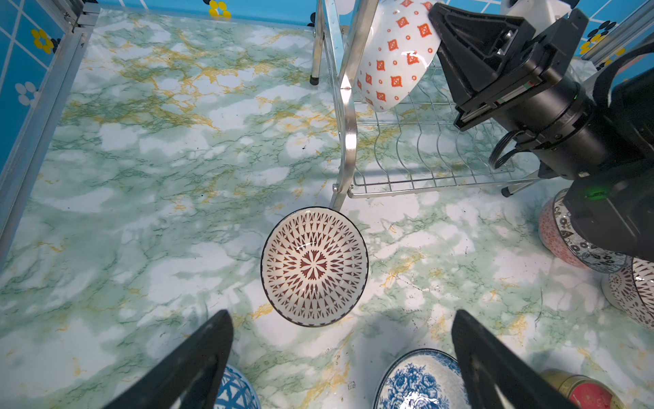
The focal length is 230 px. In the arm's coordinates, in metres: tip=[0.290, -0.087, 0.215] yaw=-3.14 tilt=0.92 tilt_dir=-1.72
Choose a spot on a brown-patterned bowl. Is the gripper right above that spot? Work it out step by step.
Brown-patterned bowl: at (313, 266)
Going straight down, the gripper lands at: (306, 312)
Offset right in the picture ≈ 0.009 m
Offset up in the picture ≈ 0.048 m
Picture right, in the arm's axes = (cos(yaw), sin(yaw)) = (cos(-3.14), sin(-3.14)) = (-1.000, -0.002)
Picture up, in the arm's axes = (-sin(yaw), cos(yaw)) = (0.002, -1.000)
Move = offset right × picture right + offset up × picture up = 0.009 × (-1.000, -0.002) + 0.048 × (0.002, -1.000) = (-0.009, -0.048) m
Goal = tip + move = (0.290, -0.087) + (-0.009, -0.048) = (0.281, -0.135) m
Length of the move = √((-0.009)² + (-0.048)²) = 0.049 m
Lined up (within 0.02 m)? 0.049 ≥ 0.02, so no
